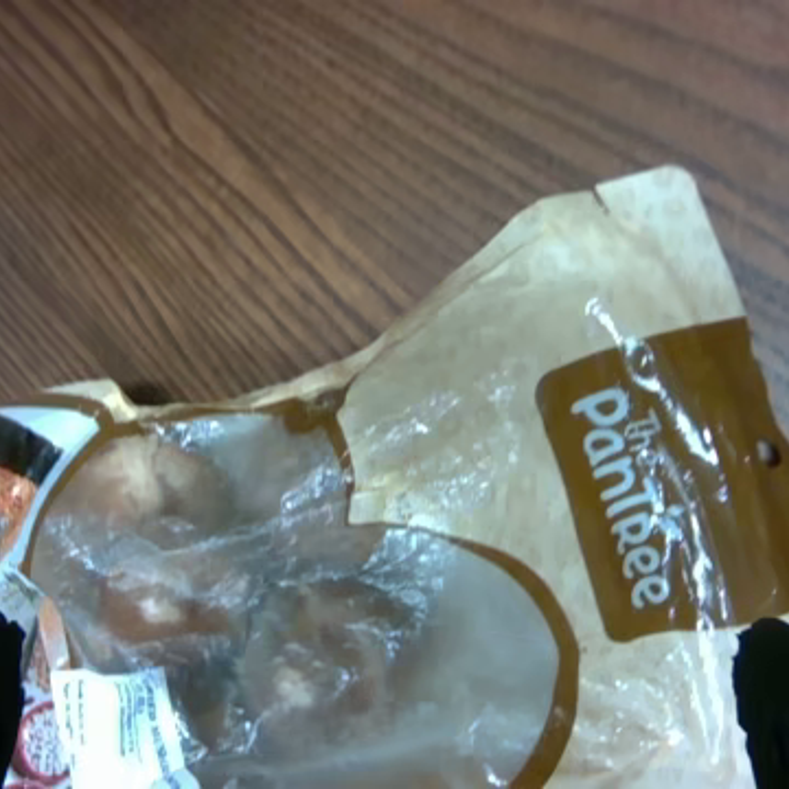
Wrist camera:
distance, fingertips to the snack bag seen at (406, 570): 7.0 cm
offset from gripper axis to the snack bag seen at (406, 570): right 0.2 cm; down 3.5 cm
